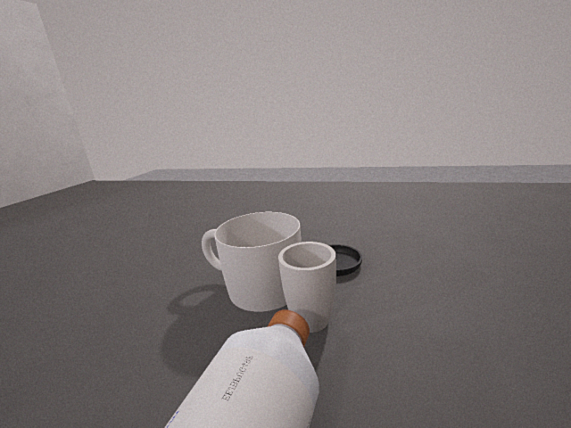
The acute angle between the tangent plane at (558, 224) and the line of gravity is 90°.
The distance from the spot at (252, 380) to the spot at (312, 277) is 4 inches.
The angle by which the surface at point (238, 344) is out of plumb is 72°.
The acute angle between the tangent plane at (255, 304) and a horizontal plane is 84°.
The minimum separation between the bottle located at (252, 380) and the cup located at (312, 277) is 1 inch.
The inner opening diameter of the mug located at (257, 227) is 3 inches.
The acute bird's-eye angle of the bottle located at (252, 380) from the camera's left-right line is 69°.
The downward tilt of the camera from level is 21°.
